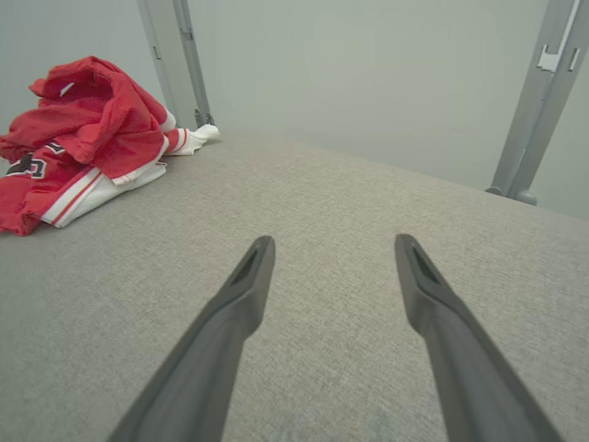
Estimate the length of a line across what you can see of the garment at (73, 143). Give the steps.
Physical span ≈ 15.0 cm
Endpoints: (40, 79), (104, 203)
Span in the image = √((104 - 40)² + (203 - 79)²) = 140 px
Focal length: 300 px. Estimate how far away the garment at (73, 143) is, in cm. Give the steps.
Depth = focal length × physical span / span in the image = 300 × 15.0 / 140 = 32.1 cm
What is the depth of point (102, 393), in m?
0.181
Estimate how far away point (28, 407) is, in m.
0.179
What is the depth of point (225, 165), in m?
0.419
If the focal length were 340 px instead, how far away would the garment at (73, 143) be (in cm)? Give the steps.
Depth = focal length × physical span / span in the image = 340 × 15.0 / 140 = 36.4 cm
